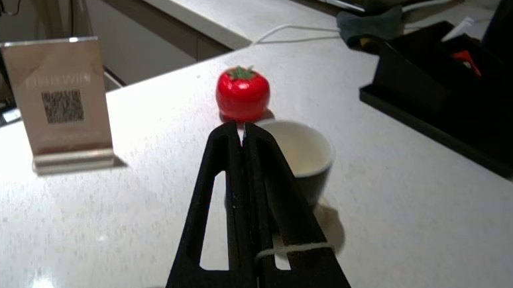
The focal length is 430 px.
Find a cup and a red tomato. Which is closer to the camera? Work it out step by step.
Cup: pixel (307, 149), depth ≈ 43.6 cm
Red tomato: pixel (242, 93), depth ≈ 57.4 cm
Comparison: 43.6 < 57.4
Closer: cup
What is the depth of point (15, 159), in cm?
53.5
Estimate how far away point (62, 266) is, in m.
0.412
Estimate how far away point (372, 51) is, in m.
0.798
